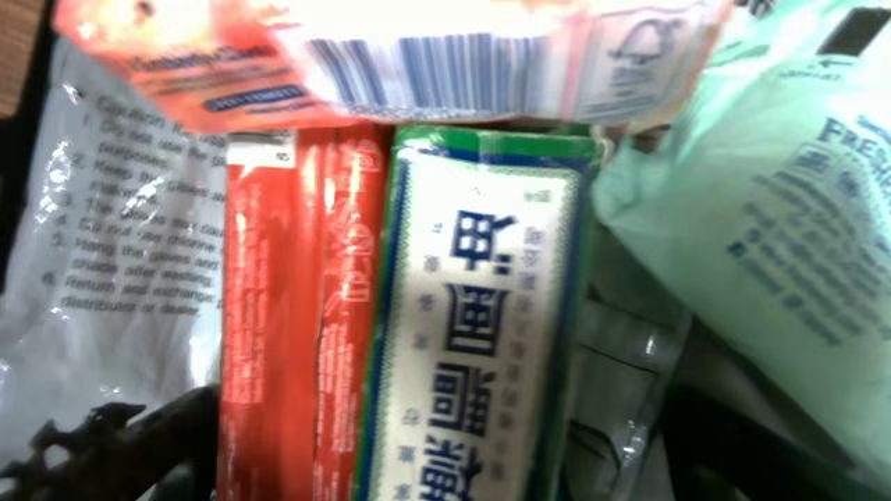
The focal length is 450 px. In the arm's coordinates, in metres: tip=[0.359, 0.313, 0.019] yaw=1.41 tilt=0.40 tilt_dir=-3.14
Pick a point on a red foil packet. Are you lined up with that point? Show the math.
Red foil packet: at (291, 320)
Spot straight below the gripper: (442, 411)
Offset right in the picture ≈ -0.024 m
Offset up in the picture ≈ 0.023 m
Picture right, in the arm's axes = (cos(yaw), sin(yaw)) = (cos(1.41), sin(1.41)) = (0.160, 0.987)
Picture up, in the arm's axes = (-sin(yaw), cos(yaw)) = (-0.987, 0.160)
Move = offset right × picture right + offset up × picture up = -0.024 × (0.160, 0.987) + 0.023 × (-0.987, 0.160) = (-0.027, -0.020) m
New position = tip + move = (0.359, 0.313) + (-0.027, -0.020) = (0.332, 0.293) m
Distance to move = √((-0.027)² + (-0.020)²) = 0.034 m
Lined up (within 0.02 m)? 0.034 ≥ 0.02, so no
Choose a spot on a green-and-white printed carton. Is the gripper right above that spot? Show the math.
Green-and-white printed carton: at (474, 320)
Spot straight below the gripper: (442, 411)
Offset right in the picture ≈ 0.006 m
Offset up in the picture ≈ 0.027 m
Picture right, in the arm's axes = (cos(yaw), sin(yaw)) = (cos(1.41), sin(1.41)) = (0.160, 0.987)
Picture up, in the arm's axes = (-sin(yaw), cos(yaw)) = (-0.987, 0.160)
Move = offset right × picture right + offset up × picture up = 0.006 × (0.160, 0.987) + 0.027 × (-0.987, 0.160) = (-0.026, 0.010) m
New position = tip + move = (0.359, 0.313) + (-0.026, 0.010) = (0.333, 0.323) m
Distance to move = √((-0.026)² + 0.010²) = 0.028 m
Lined up (within 0.02 m)? 0.028 ≥ 0.02, so no
